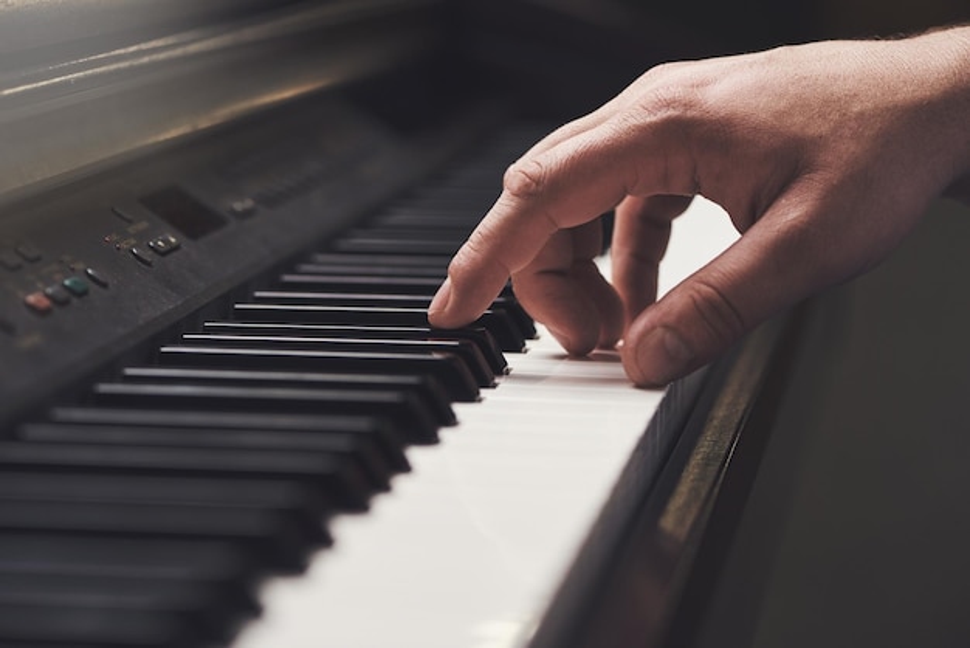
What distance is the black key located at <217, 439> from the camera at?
about 45.1 cm
